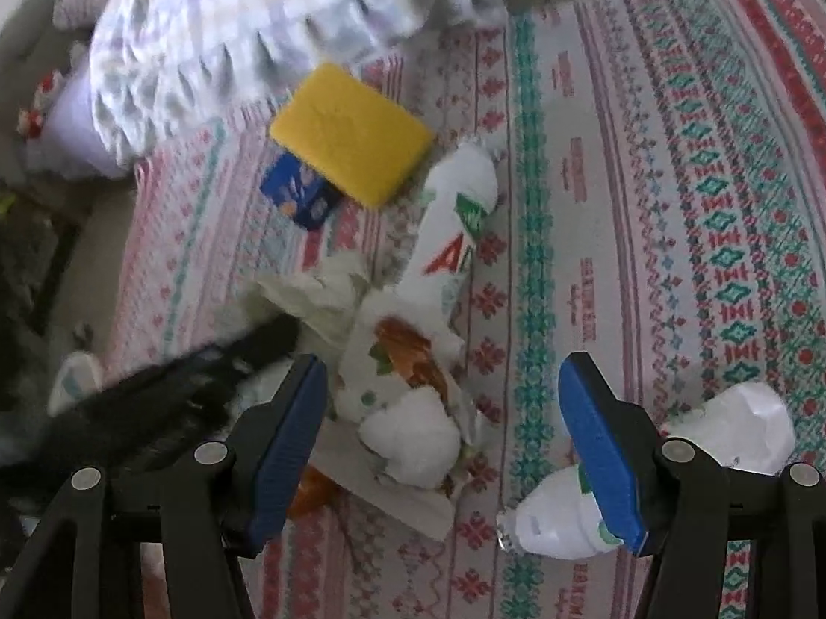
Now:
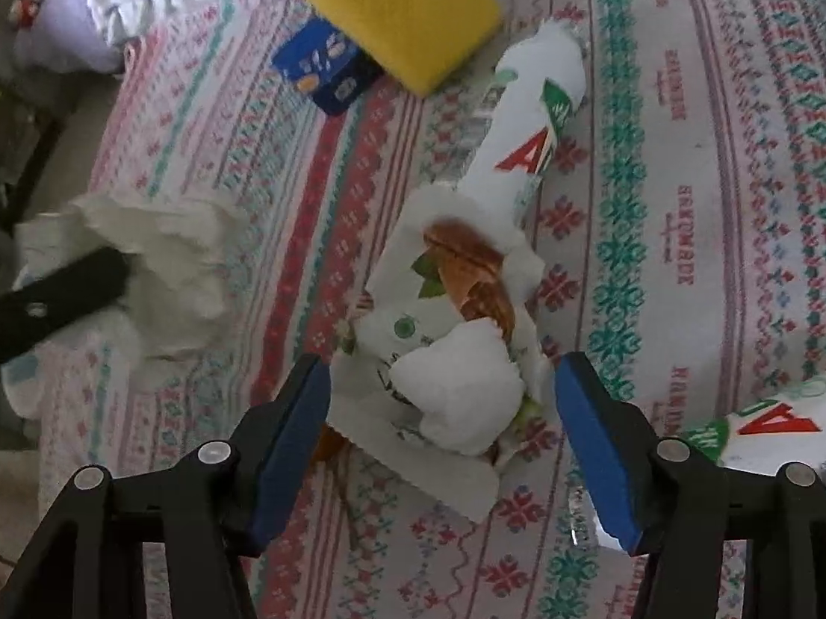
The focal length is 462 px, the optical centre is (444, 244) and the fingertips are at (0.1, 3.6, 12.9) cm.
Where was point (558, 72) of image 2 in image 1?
[470, 184]
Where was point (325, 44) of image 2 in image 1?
[299, 172]
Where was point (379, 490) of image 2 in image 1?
[370, 524]
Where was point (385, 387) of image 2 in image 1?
[360, 444]
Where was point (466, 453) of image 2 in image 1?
[425, 487]
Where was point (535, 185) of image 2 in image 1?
[459, 280]
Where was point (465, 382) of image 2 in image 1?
[414, 434]
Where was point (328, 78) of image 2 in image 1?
[303, 203]
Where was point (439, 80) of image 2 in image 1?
[387, 197]
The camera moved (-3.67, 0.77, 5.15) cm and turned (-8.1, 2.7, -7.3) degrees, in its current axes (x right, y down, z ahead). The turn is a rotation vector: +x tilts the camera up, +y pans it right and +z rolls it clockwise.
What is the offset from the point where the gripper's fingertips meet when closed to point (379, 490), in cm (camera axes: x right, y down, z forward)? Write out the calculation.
In image 1: (370, 524)
Lens distortion: too large to triangulate
Estimated depth ≈ 16.5 cm
Right of the camera ≈ -2.6 cm
Down from the camera ≈ 9.9 cm
Offset = (right, down, depth) - fingertips = (-2.6, 9.9, 16.5) - (0.1, 3.6, 12.9) = (-2.7, 6.3, 3.6) cm
Between the fingers? no
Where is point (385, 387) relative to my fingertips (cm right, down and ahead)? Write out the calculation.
In image 1: (360, 444)
Lens distortion: too large to triangulate
Estimated depth ≈ 15.1 cm
Right of the camera ≈ -2.0 cm
Down from the camera ≈ 4.9 cm
Offset = (right, down, depth) - fingertips = (-2.0, 4.9, 15.1) - (0.1, 3.6, 12.9) = (-2.1, 1.3, 2.2) cm
Between the fingers? no
